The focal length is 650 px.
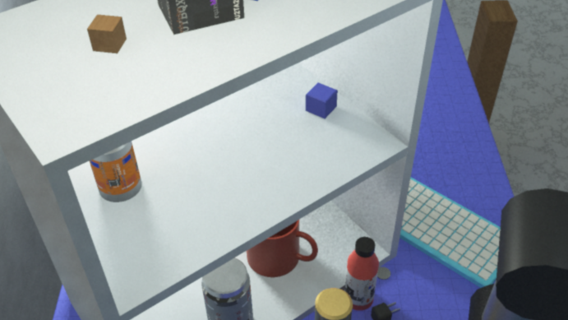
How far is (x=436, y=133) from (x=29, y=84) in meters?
0.918

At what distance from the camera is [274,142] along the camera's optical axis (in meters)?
0.946

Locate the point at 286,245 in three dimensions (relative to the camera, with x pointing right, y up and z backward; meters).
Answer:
(0.004, -0.136, -1.037)

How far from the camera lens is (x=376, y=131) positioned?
37.83 inches

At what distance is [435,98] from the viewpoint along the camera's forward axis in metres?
1.440

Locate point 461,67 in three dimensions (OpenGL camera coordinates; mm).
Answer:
(413, 214, -1517)

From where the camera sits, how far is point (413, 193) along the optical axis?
121.8 cm

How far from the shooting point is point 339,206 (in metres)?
1.191

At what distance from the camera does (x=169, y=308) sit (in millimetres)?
1047

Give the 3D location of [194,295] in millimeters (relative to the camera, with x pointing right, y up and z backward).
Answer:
(-147, -222, -1064)

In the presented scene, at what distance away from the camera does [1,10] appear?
1485 mm

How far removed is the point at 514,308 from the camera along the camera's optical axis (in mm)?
763

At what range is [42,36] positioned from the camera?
0.694 metres

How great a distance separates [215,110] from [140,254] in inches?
11.11
